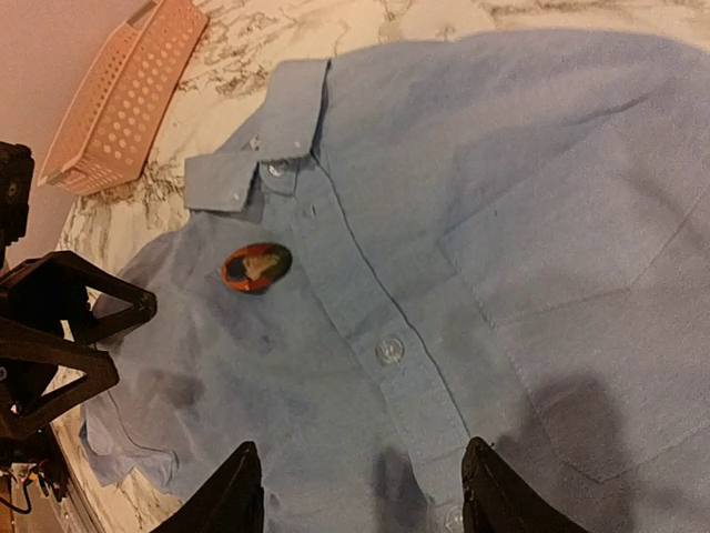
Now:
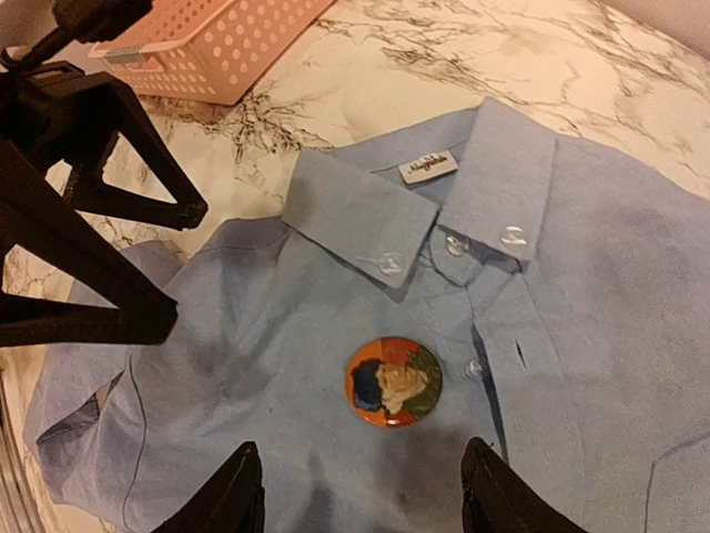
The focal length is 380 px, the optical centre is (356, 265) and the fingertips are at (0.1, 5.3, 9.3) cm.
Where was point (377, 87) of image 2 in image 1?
[214, 120]
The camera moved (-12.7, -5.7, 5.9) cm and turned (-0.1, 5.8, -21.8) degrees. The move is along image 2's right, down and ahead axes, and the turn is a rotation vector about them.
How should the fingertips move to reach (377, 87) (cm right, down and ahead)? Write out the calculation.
Same point in image 1: (214, 120)
Lens distortion: too large to triangulate
Estimated depth ~ 26.8 cm
Right of the camera ~ 1.6 cm
Down from the camera ~ -13.6 cm
From the fingertips = (right, down, depth) - fingertips = (1.6, -13.6, 26.8) - (0.1, 5.3, 9.3) = (1.5, -18.9, 17.5) cm
Between the fingers? no
